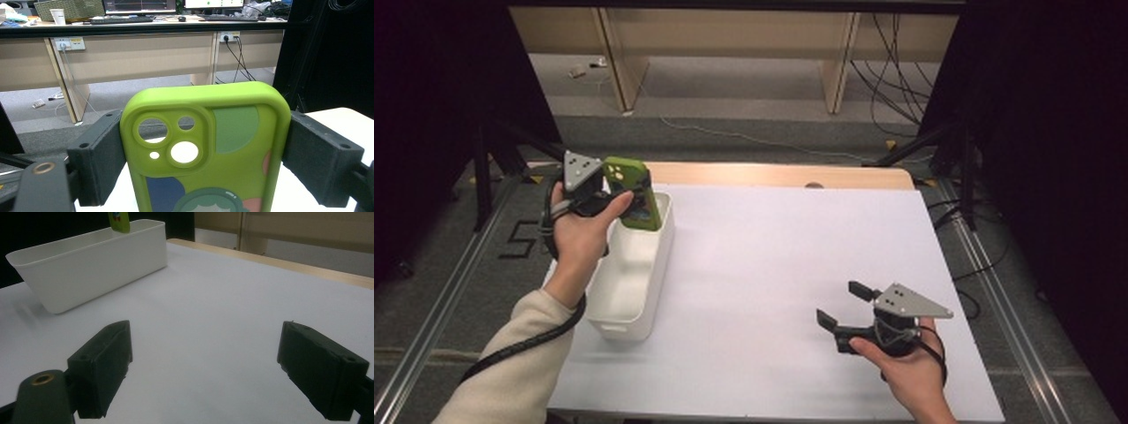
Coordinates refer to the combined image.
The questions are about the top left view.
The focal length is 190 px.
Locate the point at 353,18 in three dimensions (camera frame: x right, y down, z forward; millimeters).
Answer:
(902, -477, 1029)

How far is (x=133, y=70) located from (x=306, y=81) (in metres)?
1.313

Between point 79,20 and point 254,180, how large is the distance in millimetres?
1641

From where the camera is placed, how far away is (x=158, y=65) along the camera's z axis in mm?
1601

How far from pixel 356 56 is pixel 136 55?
4.656ft

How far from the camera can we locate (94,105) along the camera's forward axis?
187.6cm

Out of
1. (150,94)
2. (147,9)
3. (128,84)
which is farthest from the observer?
(128,84)

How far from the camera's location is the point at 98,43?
1383mm

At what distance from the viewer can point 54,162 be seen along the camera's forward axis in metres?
0.064

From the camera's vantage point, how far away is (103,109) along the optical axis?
1.808m

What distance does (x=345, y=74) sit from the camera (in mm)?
1127

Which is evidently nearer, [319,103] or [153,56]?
[319,103]

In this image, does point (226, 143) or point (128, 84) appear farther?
point (128, 84)

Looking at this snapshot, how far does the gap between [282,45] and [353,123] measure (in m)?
0.899

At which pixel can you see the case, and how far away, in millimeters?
[207, 149], 89 millimeters

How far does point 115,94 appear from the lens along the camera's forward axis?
6.818 ft

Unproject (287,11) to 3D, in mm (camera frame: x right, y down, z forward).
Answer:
(921, -873, 1739)

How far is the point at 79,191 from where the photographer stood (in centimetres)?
6.9
